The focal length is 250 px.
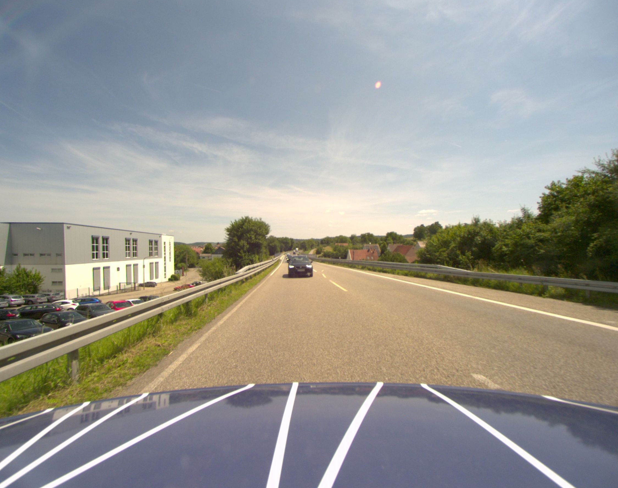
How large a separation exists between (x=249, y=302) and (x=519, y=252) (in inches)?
730

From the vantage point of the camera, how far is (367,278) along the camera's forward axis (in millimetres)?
17586

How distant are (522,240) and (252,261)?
37390mm

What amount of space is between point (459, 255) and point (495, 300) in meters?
17.3

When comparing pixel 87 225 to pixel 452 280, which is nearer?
pixel 452 280

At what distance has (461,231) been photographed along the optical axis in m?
28.3

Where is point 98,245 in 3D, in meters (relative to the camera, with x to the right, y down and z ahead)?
(-47.21, 0.39, 53.37)

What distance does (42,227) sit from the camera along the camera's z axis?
4489 cm

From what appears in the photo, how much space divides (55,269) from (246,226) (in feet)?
124

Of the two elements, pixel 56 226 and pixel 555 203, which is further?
pixel 56 226

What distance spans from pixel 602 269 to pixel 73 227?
69207 millimetres

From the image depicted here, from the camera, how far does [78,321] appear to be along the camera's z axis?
1692 cm

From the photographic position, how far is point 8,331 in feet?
43.9

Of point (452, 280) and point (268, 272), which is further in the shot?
point (268, 272)

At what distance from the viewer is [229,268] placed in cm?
4245

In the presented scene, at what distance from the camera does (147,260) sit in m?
71.8

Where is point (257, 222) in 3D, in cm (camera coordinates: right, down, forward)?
(-1037, -419, 4892)

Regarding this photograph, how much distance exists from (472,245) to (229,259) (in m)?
35.1

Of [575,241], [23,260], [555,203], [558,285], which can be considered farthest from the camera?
[23,260]

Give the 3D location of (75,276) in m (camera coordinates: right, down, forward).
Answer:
(-46.58, 6.43, 46.90)

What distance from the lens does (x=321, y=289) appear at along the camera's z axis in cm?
1193

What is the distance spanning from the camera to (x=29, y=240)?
44.6m

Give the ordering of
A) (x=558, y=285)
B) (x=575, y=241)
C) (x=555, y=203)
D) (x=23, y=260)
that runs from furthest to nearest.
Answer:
(x=23, y=260) → (x=555, y=203) → (x=575, y=241) → (x=558, y=285)
